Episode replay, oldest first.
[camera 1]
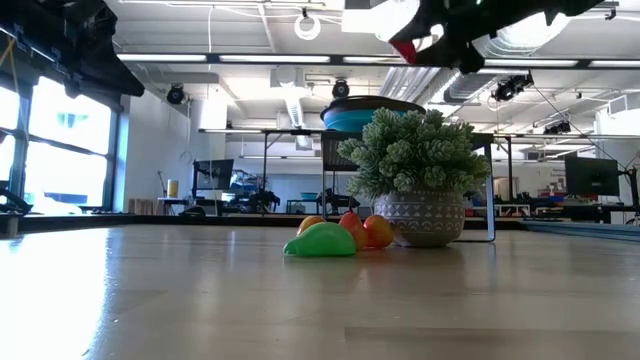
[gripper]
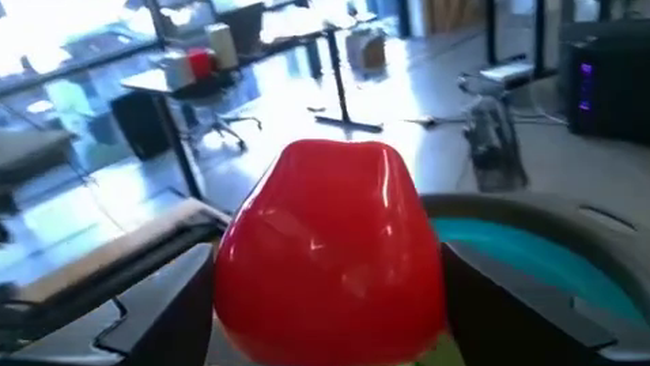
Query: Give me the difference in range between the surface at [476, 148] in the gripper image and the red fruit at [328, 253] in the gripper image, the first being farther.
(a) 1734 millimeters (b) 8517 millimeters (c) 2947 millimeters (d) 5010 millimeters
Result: (a)
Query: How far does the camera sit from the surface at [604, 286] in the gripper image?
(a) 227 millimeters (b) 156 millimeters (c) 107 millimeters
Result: (a)
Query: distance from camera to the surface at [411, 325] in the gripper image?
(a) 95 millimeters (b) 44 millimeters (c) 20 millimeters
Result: (a)
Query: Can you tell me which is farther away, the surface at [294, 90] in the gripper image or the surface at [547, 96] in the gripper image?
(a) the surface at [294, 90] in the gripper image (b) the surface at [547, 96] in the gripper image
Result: (a)
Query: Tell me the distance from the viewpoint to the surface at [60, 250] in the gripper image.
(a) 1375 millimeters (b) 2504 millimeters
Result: (b)
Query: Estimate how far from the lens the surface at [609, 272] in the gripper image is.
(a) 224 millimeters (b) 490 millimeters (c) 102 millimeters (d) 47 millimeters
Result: (a)
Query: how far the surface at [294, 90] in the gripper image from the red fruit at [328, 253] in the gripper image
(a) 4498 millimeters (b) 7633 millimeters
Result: (a)
